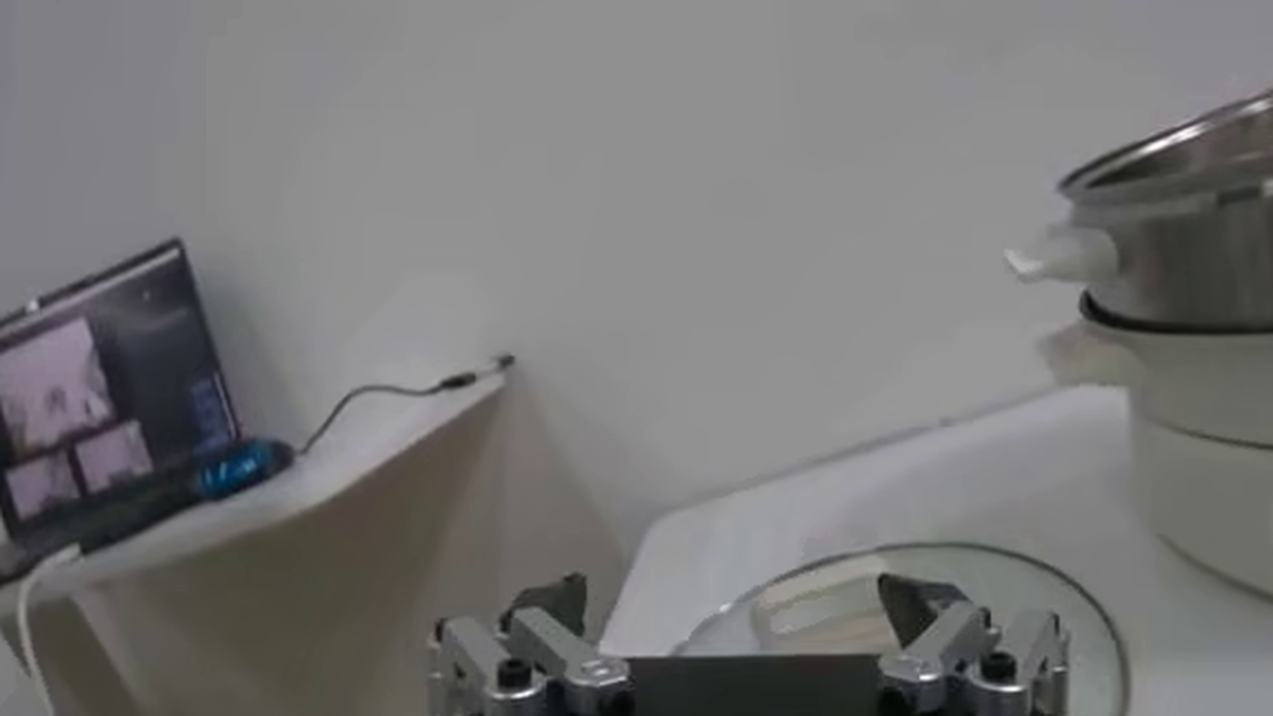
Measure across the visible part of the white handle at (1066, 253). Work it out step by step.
Physical span: about 5.9 cm
Edges: (1005, 253), (1116, 253)
Span in pixels = 1116 - 1005 = 111 px
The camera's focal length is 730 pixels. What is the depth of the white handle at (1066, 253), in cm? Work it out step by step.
Depth = focal length * physical span / span in pixels = 730 * 5.9 / 111 = 38.8 cm
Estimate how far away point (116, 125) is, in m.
0.79
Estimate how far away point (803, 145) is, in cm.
68.6
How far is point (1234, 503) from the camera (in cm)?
34.4
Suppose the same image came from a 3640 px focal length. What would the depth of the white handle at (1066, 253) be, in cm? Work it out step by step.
Depth = focal length * physical span / span in pixels = 3640 * 5.9 / 111 = 193.5 cm
